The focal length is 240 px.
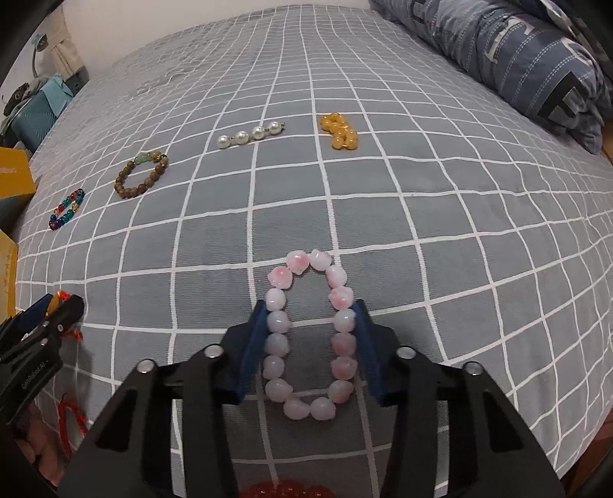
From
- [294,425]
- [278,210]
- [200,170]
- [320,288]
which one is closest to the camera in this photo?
[294,425]

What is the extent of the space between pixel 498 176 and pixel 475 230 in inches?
3.12

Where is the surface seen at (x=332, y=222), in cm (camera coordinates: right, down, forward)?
(1.1, -1.6, 13.6)

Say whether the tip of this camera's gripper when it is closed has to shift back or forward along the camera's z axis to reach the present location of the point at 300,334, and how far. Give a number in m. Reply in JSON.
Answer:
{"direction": "back", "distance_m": 0.021}

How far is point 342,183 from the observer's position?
151mm

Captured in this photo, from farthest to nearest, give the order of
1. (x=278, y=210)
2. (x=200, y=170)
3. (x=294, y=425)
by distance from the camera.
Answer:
1. (x=200, y=170)
2. (x=278, y=210)
3. (x=294, y=425)

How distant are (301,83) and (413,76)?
7.44 inches

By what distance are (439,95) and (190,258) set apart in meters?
0.341

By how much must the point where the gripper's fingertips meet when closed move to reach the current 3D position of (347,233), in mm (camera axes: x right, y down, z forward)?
(18, -46, 3)

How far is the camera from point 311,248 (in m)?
0.128

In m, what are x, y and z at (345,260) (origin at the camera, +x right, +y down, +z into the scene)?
(0.017, 0.006, 0.125)

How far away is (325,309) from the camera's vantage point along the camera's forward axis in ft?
0.373

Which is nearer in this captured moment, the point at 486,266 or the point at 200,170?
the point at 486,266

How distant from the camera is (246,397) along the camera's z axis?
0.306 ft

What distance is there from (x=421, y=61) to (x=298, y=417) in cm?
60.3

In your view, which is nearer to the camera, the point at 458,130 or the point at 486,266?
the point at 486,266

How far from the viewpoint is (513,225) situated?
5.25 inches

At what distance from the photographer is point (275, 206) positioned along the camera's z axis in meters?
0.142

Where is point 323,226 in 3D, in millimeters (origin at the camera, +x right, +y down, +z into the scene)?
(6, -13, 135)

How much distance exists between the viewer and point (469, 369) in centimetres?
6.1

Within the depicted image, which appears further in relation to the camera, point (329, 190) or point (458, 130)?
point (458, 130)

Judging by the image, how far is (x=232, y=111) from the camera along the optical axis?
211 millimetres

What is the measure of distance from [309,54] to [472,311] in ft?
1.578

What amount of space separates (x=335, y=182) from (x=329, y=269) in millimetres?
62

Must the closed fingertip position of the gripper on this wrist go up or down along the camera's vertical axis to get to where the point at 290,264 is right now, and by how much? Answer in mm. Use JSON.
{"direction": "up", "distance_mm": 29}

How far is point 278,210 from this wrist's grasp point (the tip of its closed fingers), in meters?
0.065

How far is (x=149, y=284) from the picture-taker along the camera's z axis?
0.118 meters
